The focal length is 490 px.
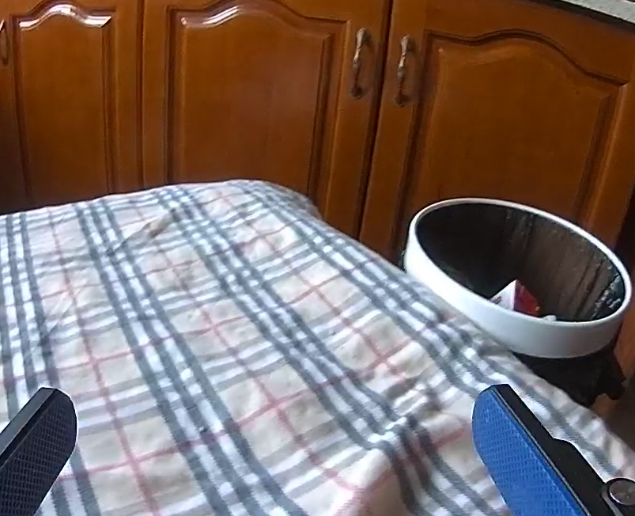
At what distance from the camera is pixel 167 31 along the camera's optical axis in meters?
0.788

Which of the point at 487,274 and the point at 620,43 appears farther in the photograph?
the point at 620,43

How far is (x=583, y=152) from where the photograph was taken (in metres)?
0.683

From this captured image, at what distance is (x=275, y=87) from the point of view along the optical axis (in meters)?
0.785

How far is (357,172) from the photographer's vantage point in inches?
31.93

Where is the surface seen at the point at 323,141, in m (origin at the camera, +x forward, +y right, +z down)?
(0.805, 0.012, -0.195)

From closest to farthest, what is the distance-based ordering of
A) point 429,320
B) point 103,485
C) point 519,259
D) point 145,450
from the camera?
point 103,485 → point 145,450 → point 429,320 → point 519,259

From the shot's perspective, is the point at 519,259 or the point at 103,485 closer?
the point at 103,485

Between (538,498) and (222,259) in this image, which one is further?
(222,259)

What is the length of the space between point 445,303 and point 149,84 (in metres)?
0.750

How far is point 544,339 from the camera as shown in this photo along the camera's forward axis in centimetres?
30.3

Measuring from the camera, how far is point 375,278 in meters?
0.343

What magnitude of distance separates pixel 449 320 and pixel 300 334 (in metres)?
0.098

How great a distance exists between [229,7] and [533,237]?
60.7 cm

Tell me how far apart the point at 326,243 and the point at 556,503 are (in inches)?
12.39

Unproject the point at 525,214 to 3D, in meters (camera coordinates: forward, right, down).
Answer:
(0.461, 0.210, -0.042)

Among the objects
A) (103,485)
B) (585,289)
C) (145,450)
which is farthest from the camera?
(585,289)

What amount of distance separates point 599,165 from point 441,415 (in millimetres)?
630

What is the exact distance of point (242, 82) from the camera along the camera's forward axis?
79.8 cm

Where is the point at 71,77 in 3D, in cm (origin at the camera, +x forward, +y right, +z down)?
(88.6, -51.1, -38.3)

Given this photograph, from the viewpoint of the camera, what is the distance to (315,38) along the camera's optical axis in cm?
72.9

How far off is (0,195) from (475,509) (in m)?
1.326

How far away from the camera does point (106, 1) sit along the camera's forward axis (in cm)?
78.9
